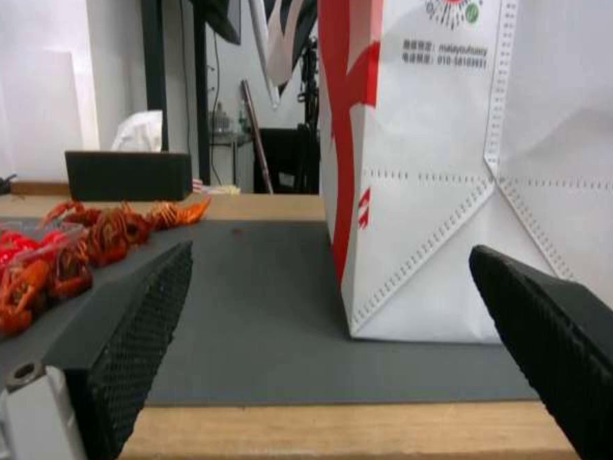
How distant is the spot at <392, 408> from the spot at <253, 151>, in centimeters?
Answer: 260.7
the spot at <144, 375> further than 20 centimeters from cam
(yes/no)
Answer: No
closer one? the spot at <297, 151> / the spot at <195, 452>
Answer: spot at <195, 452>
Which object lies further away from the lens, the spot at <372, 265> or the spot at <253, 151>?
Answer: spot at <253, 151>
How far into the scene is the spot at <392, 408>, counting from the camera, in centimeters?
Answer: 19.8
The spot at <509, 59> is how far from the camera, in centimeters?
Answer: 22.2
